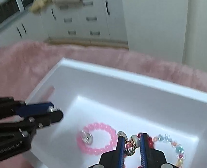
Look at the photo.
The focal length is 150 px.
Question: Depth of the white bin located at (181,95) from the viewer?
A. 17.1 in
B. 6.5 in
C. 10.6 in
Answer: B.

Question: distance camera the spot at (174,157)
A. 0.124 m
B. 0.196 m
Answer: B.

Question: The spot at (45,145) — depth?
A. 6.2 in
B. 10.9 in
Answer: B.

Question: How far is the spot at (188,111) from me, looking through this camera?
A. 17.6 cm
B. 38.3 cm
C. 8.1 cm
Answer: A.

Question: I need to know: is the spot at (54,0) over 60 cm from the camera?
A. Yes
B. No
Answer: A.

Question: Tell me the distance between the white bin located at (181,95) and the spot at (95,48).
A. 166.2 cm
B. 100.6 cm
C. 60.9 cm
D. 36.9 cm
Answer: D.

